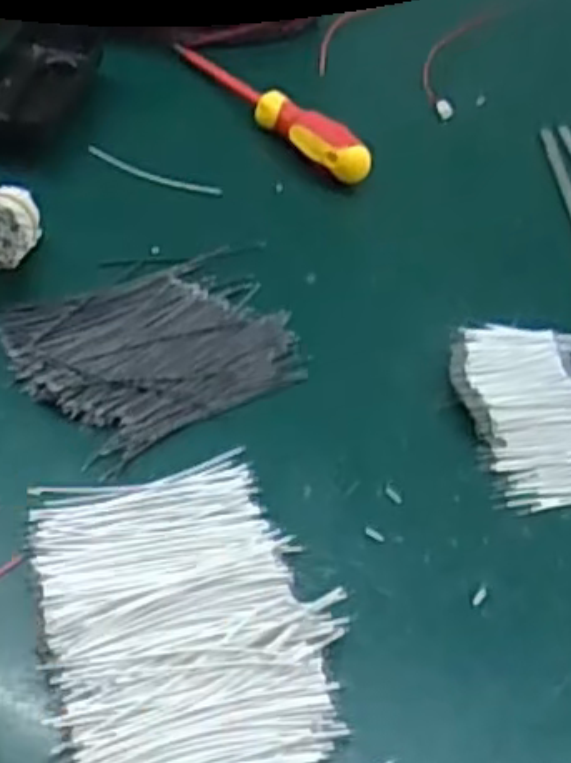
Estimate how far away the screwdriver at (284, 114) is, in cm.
58.4
